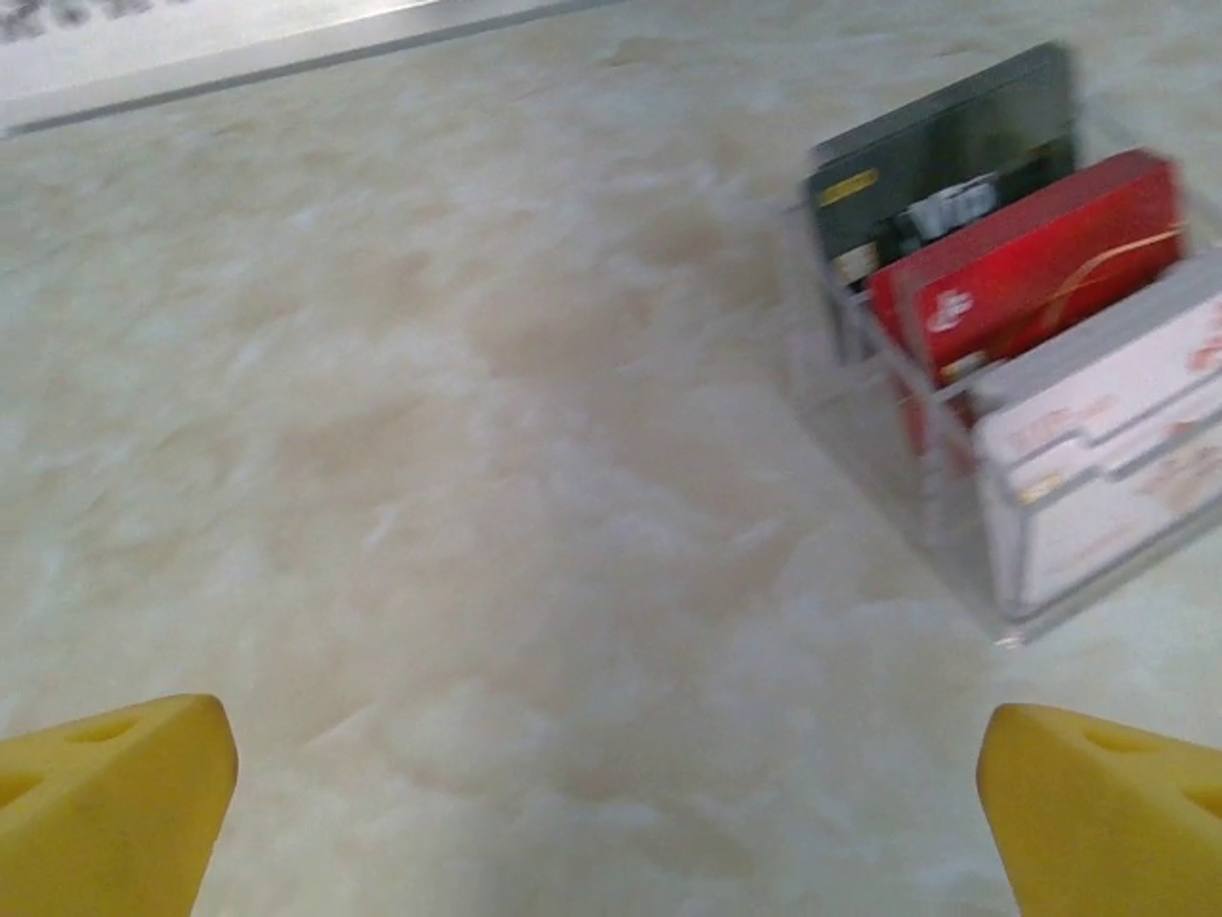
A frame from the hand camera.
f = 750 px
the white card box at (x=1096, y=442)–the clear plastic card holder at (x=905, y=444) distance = 4.5 centimetres
